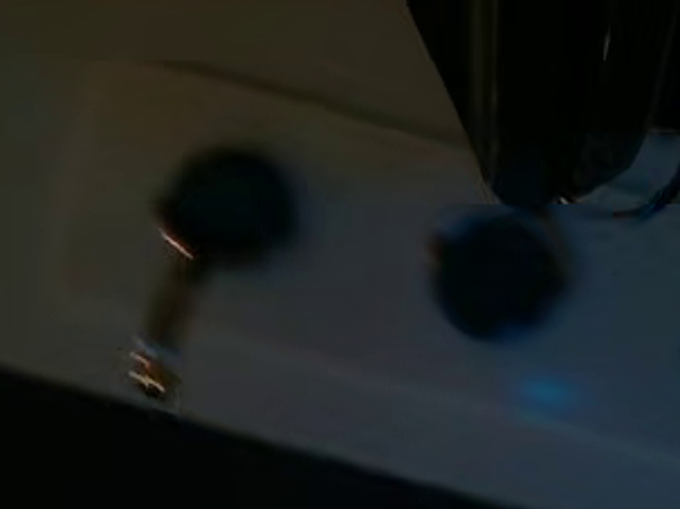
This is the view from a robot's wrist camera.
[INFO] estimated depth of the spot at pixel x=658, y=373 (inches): 6.2
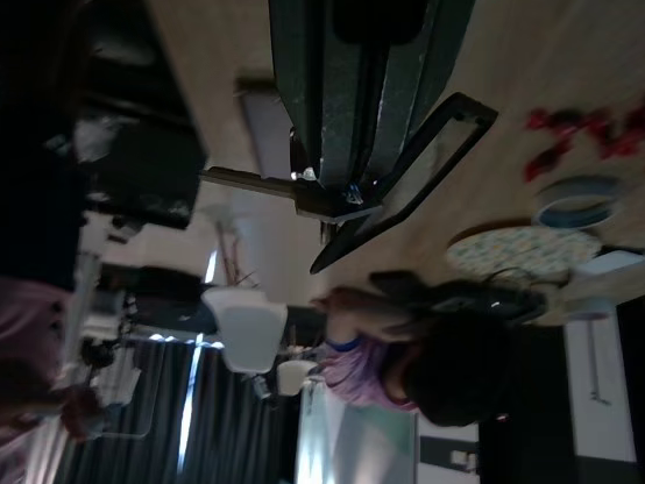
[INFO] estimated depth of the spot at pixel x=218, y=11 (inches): 11.8
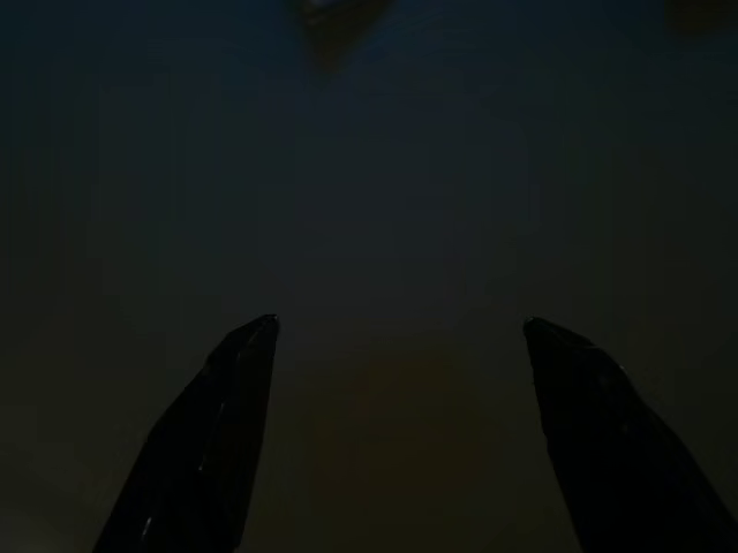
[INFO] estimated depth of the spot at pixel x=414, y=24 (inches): 7.5
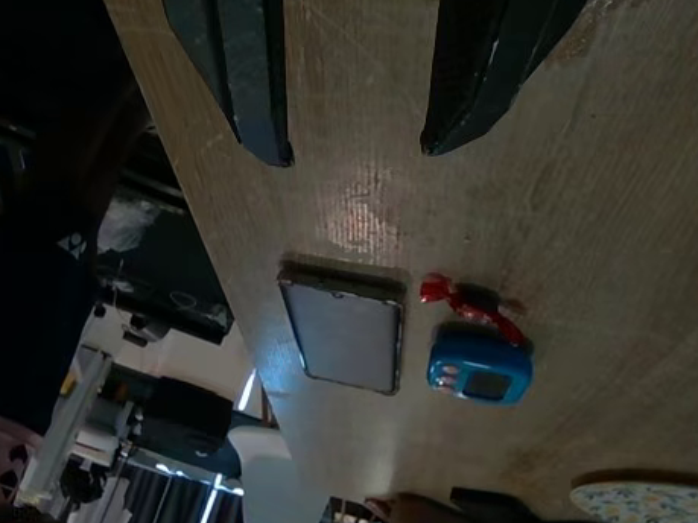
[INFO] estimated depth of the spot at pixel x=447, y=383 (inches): 15.0
